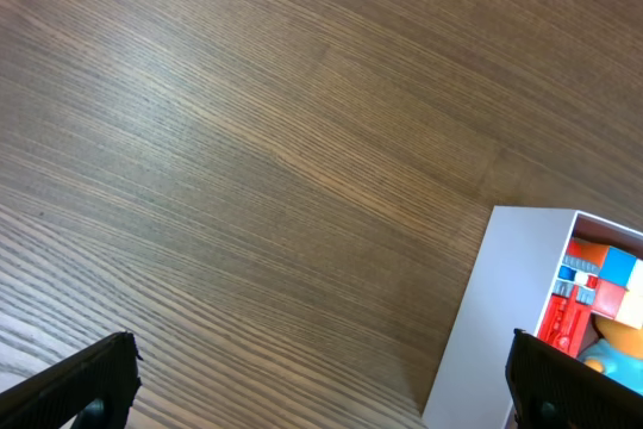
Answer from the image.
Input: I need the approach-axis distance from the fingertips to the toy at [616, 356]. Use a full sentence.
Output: Counting only the direction the gripper points, the toy at [616, 356] is ahead of the jaw tips by 15.7 centimetres.
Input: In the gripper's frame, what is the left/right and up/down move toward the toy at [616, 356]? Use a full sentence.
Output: In gripper coordinates, pointing the fingers straight at the toy at [616, 356] calls for a shift of 23.6 centimetres to the right and 16.6 centimetres down.
